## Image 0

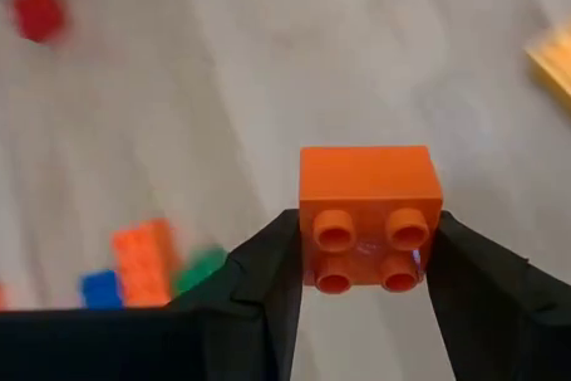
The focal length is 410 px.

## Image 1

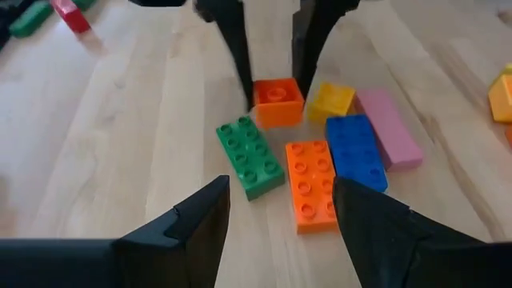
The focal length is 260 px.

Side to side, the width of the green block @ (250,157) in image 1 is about 3.1 cm.
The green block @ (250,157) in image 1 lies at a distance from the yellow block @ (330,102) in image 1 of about 8.4 cm.
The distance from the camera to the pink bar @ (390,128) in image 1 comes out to 20.2 cm.
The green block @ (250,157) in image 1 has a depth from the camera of 19.6 cm.
